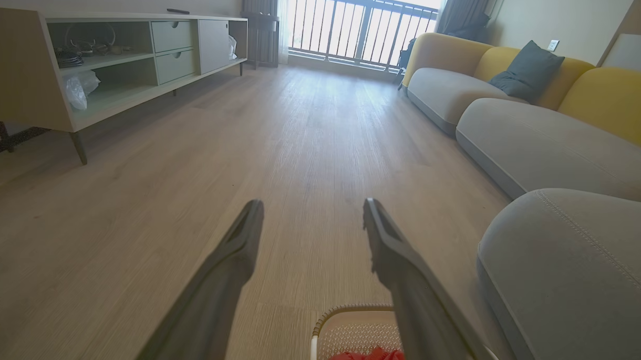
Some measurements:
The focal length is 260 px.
[request] Depth estimate for the surface at [565, 39], please. (Unit: centimeters) Leave out the unit.
[reply] 183.3
[request] Give me the depth of the surface at [292, 299]. (Unit: centimeters) Leave out the unit.
[reply] 62.3
[request] What depth does the camera see the surface at [142, 134] at, in centimeters? Leave out the unit.
[reply] 122.0
[request] Calculate the distance from the surface at [142, 134] to the surface at [292, 299]. (Unit: centimeters) Leave out the unit.
[reply] 111.3
[request] What distance separates the surface at [99, 170] from the camera, in centimeters? Leave out the unit.
[reply] 94.0
[request] Of the surface at [419, 124] and the surface at [529, 147], which has the smaller depth?
[reply] surface at [529, 147]
